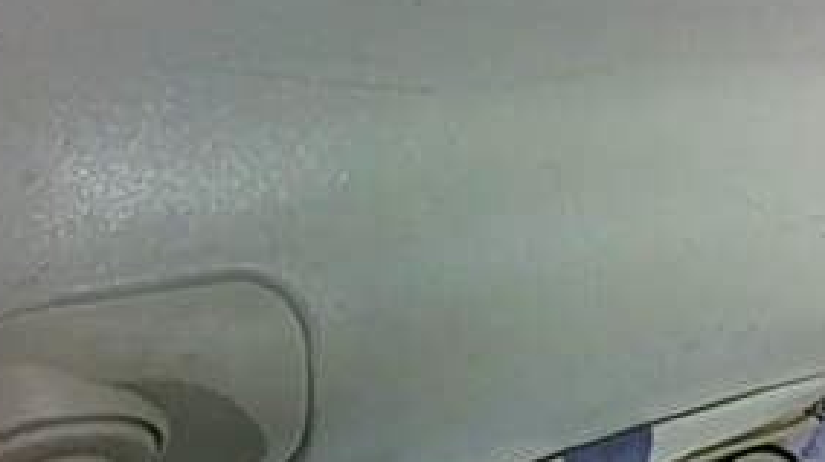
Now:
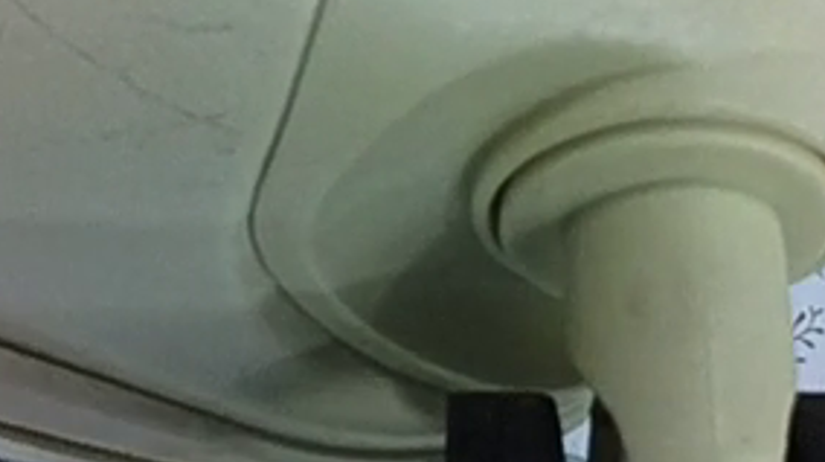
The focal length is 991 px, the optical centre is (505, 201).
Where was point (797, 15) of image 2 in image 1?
out of view
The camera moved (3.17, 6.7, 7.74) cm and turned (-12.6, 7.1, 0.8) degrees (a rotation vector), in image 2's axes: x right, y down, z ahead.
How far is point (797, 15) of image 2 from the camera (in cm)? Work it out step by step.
Match in image 1: out of view, so can't triangulate
Depth ~ 9.8 cm
